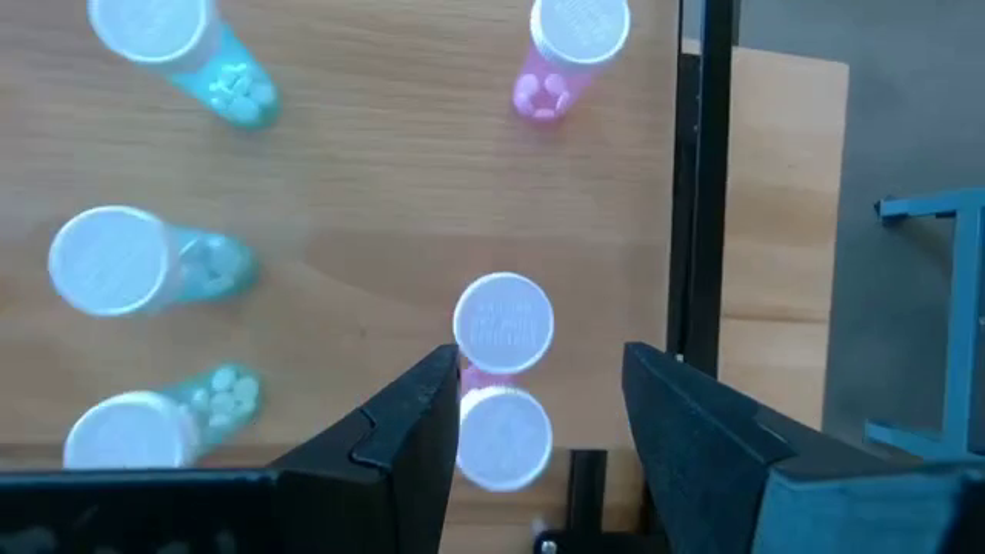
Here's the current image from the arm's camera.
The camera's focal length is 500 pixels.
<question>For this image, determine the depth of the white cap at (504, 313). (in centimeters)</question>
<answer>I'd estimate 13.2 cm.</answer>
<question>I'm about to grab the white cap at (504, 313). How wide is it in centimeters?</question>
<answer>Something like 2.6 cm.</answer>
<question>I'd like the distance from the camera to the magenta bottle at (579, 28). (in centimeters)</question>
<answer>I'd say 13.4 cm.</answer>
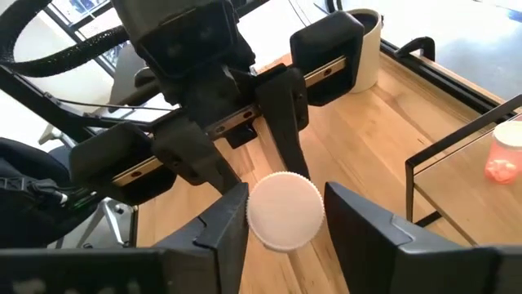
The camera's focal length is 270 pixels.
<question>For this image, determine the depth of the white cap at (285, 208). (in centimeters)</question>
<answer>I'd estimate 9.4 cm.</answer>
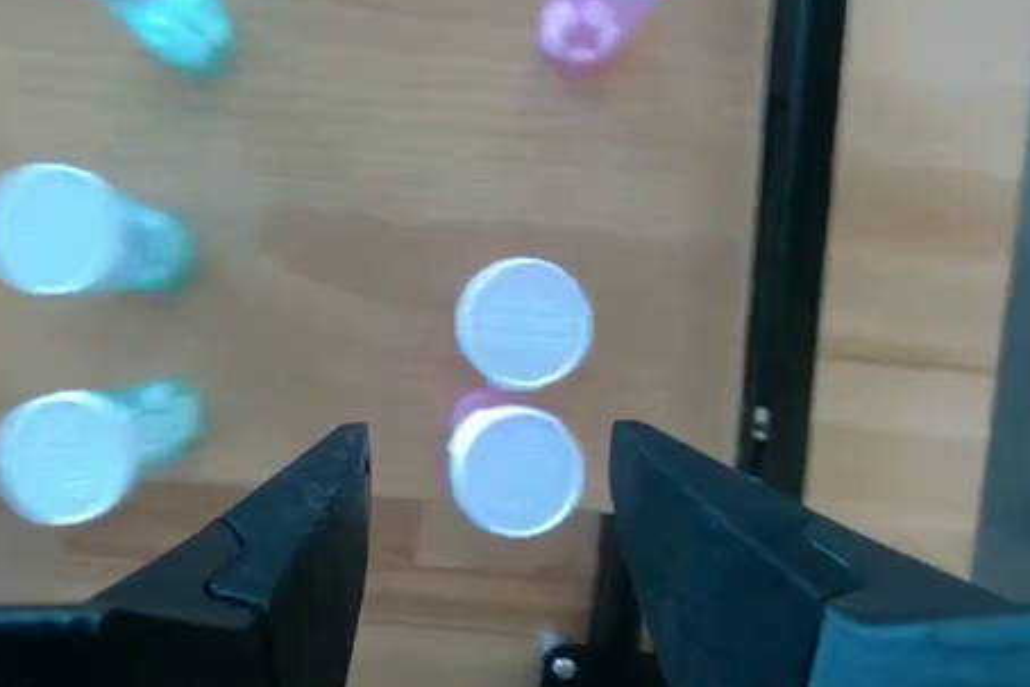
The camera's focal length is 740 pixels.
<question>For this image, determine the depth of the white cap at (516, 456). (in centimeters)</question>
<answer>I'd estimate 14.7 cm.</answer>
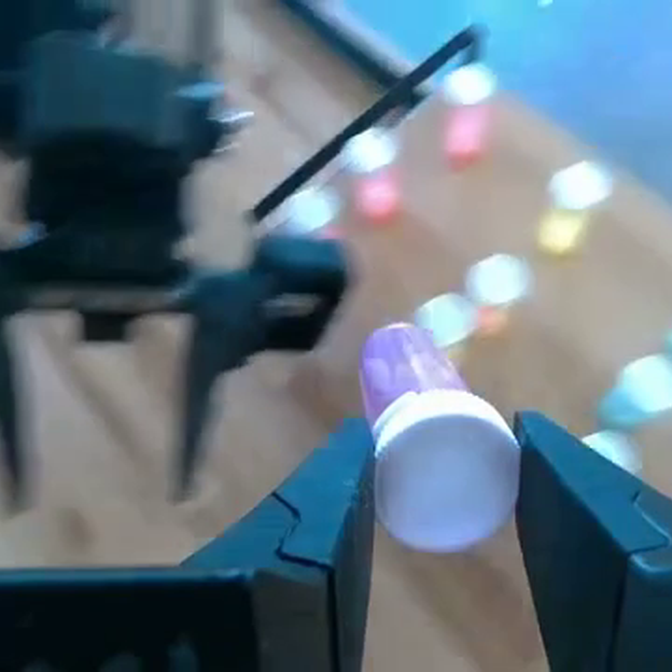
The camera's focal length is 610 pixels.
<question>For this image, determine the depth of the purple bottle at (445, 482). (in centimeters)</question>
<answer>I'd estimate 10.0 cm.</answer>
